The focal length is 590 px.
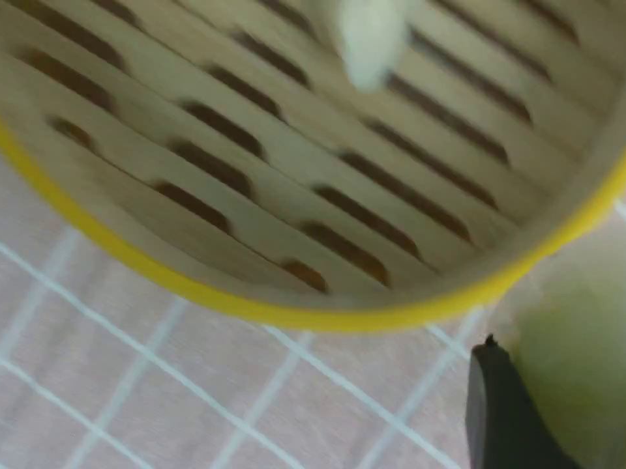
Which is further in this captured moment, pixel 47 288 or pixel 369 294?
pixel 47 288

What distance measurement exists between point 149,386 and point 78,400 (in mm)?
30

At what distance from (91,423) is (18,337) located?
0.152 feet

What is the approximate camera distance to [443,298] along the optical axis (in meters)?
0.166

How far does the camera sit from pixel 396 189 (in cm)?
20.1

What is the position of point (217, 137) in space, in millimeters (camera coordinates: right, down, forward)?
(-33, -33, 204)

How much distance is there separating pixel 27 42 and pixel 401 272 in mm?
149

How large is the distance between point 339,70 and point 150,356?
13.6cm

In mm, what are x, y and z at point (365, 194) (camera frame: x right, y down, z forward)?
(18, -14, 202)

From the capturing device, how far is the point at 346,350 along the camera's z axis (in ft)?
0.778

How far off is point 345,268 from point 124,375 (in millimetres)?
108

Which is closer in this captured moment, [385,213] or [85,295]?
[385,213]

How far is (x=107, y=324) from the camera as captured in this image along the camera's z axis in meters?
0.243

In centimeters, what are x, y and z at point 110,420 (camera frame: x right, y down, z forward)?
(-8.4, 7.7, 24.8)

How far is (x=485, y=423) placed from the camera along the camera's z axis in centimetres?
8.6

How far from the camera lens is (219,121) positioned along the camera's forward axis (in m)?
0.204

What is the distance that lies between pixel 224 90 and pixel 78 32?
5.3cm

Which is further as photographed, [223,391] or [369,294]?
[223,391]

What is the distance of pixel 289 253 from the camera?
0.206 meters

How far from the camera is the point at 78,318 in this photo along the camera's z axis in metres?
0.243

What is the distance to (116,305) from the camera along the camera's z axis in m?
0.241
